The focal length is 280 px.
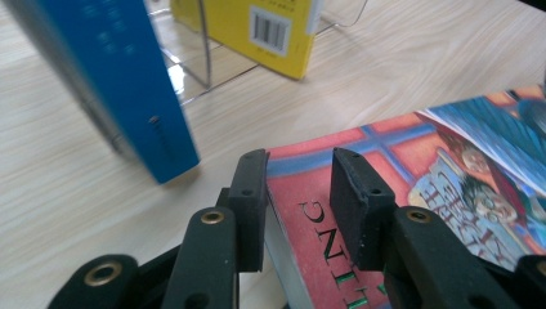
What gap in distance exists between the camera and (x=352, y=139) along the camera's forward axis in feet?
0.375

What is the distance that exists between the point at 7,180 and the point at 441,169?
0.223m

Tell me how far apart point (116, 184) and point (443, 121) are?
180 millimetres

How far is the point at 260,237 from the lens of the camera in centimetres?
7.7

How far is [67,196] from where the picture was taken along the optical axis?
158mm

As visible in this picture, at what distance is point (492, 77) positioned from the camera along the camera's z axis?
268mm

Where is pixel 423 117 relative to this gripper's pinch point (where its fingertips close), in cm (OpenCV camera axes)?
(5.9, -2.4, 1.5)

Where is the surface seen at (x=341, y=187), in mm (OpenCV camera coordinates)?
(21, 10, 85)

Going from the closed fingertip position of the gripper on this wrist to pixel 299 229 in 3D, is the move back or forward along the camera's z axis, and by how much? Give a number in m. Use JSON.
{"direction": "back", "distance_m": 0.026}

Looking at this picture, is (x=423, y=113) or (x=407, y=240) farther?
(x=423, y=113)

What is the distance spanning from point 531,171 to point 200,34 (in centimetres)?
25.6

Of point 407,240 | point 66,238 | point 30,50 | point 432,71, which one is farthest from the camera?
point 432,71

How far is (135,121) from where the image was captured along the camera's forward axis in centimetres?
12.1

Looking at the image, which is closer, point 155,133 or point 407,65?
point 155,133

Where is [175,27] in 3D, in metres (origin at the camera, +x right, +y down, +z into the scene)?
(-0.091, -0.118, 0.259)

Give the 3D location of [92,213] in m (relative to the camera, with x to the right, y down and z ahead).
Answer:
(-0.100, 0.032, 0.154)

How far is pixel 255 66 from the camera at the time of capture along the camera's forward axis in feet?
0.780

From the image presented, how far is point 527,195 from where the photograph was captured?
0.120 meters

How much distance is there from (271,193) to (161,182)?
9.2cm

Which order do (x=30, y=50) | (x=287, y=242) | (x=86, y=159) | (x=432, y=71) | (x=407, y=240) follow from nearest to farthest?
(x=407, y=240), (x=287, y=242), (x=86, y=159), (x=30, y=50), (x=432, y=71)

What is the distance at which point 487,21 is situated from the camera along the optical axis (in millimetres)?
337

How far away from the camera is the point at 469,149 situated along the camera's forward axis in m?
0.130

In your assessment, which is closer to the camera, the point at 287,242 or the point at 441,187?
the point at 287,242

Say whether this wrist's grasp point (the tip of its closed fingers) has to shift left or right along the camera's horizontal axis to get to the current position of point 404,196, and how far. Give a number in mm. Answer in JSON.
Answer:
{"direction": "right", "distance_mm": 36}

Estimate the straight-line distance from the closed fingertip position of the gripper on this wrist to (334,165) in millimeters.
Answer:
23

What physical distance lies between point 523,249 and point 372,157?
0.054 metres

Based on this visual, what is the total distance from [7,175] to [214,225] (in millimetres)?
168
